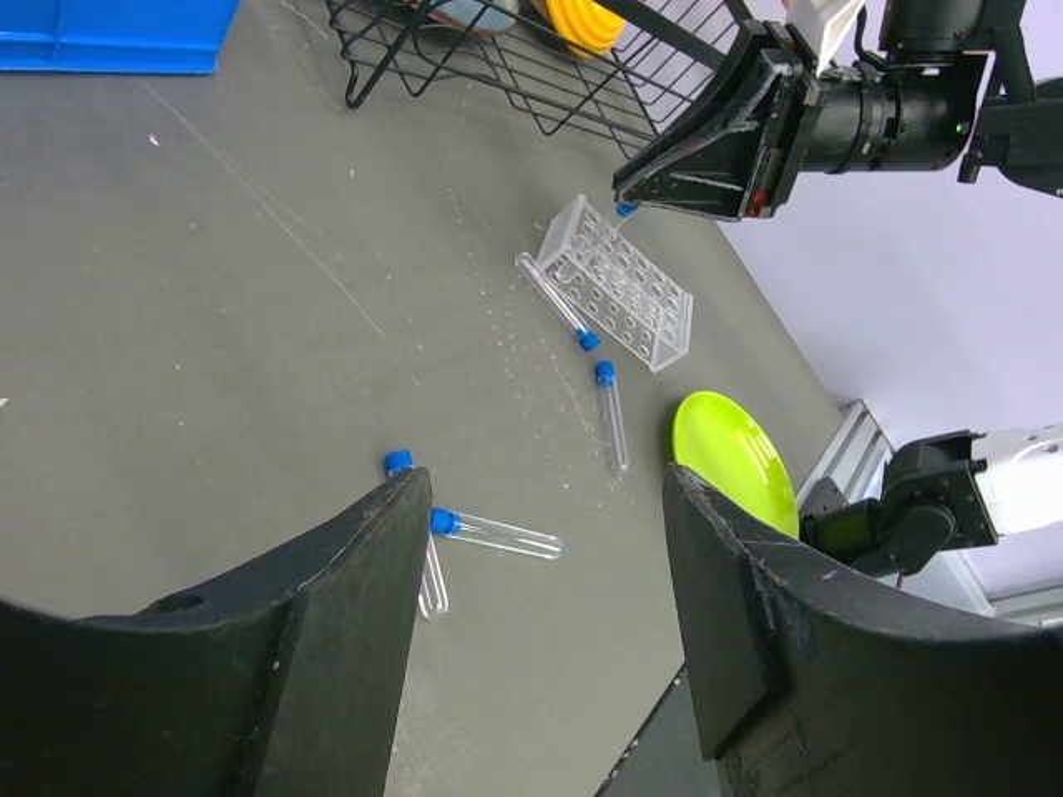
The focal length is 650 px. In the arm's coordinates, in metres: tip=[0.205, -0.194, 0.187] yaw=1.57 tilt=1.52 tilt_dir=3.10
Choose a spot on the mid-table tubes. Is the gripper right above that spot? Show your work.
Mid-table tubes: at (497, 537)
Where the gripper would land: (281, 647)
Error right in the image ~ 0.101 m
Error up in the image ~ 0.078 m
Image right, in the arm's axes = (cos(yaw), sin(yaw)) = (cos(1.57), sin(1.57)) = (0.001, 1.000)
Image up, in the arm's axes = (-sin(yaw), cos(yaw)) = (-1.000, 0.001)
Move = error right * image right + error up * image up = 0.101 * (0.001, 1.000) + 0.078 * (-1.000, 0.001) = (-0.078, 0.101) m
Goal = tip + move = (0.205, -0.194) + (-0.078, 0.101) = (0.127, -0.093) m
Distance to move = sqrt((-0.078)**2 + 0.101**2) = 0.128 m
Lined up (within 0.02 m)? 0.128 >= 0.02, so no
